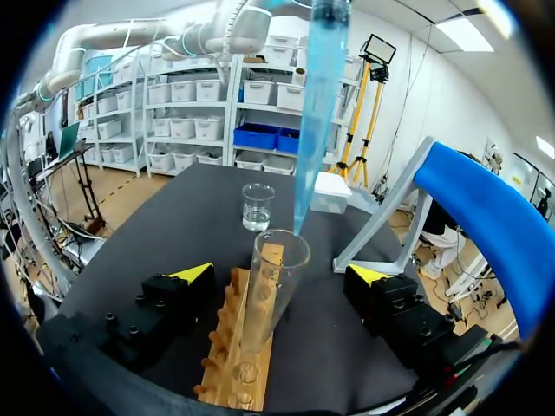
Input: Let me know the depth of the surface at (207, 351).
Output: Roughly 160 mm from the viewpoint.
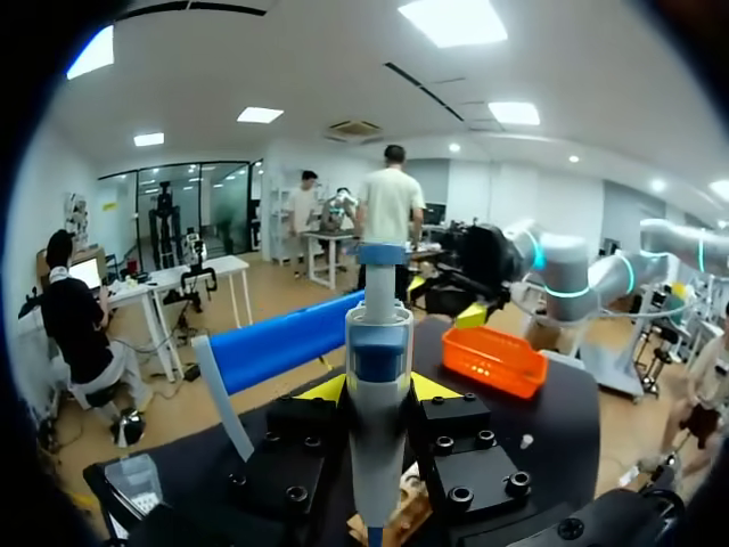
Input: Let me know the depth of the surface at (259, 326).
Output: Roughly 260 mm from the viewpoint.
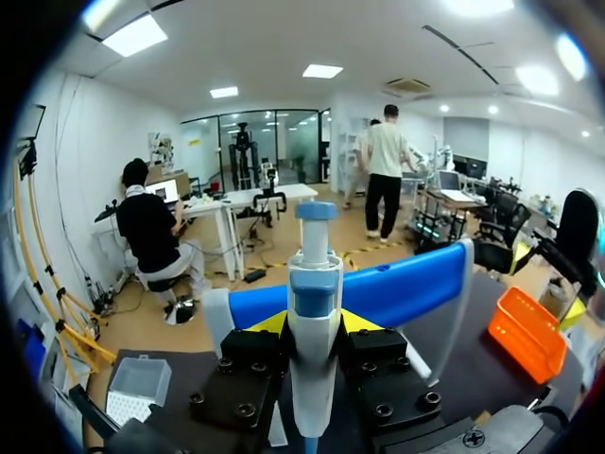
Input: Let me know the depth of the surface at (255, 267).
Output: Roughly 1998 mm from the viewpoint.
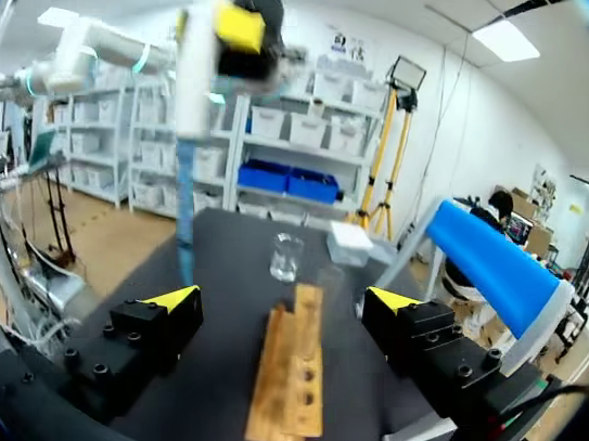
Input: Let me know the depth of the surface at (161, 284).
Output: Roughly 384 mm from the viewpoint.
